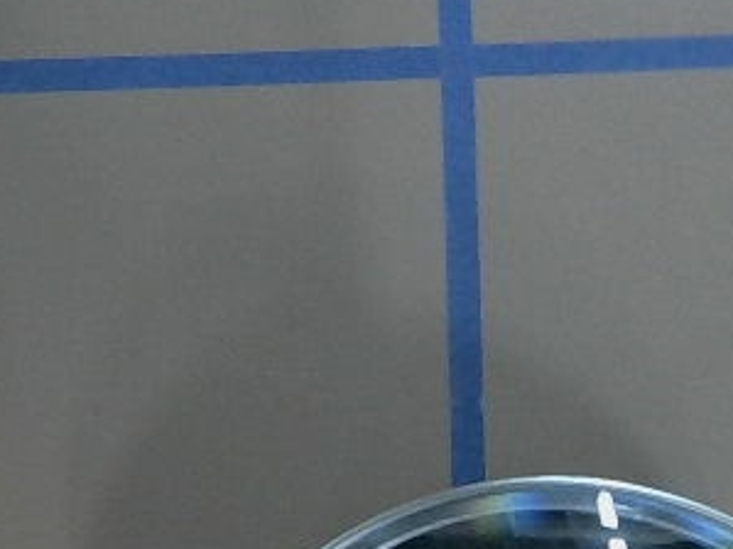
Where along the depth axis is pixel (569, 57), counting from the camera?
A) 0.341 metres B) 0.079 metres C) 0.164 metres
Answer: A
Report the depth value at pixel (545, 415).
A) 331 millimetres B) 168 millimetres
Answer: A
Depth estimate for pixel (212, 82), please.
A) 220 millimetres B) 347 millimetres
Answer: B
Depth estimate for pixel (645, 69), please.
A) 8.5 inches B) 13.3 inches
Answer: B
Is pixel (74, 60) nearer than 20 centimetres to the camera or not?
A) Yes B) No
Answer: B
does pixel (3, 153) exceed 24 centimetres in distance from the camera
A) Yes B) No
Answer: A
